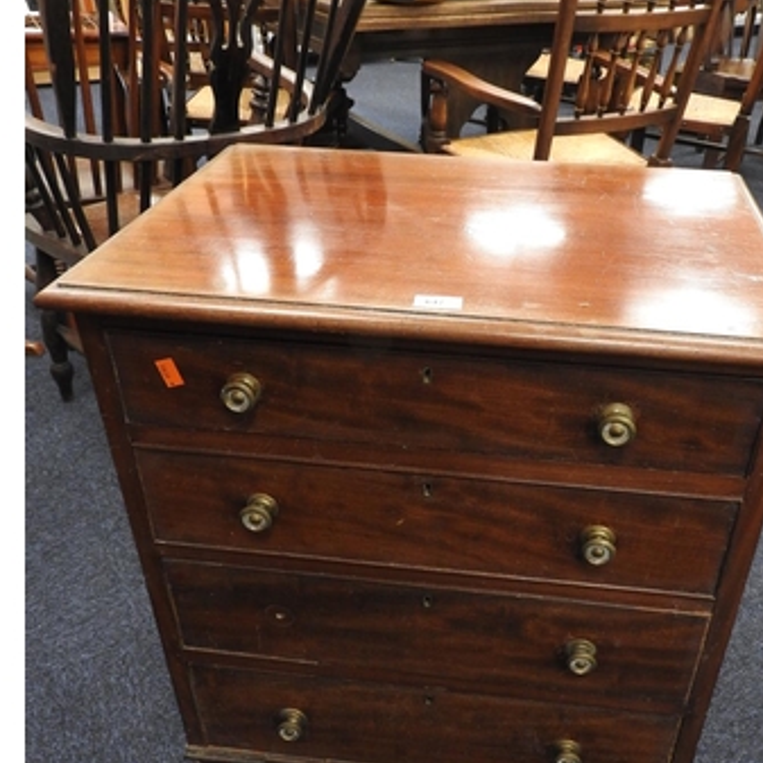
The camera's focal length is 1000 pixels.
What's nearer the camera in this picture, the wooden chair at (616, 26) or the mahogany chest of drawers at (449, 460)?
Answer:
mahogany chest of drawers
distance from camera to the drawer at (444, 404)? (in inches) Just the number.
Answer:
33.5
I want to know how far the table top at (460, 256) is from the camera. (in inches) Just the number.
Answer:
35.2
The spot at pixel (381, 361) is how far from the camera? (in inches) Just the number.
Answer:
32.8
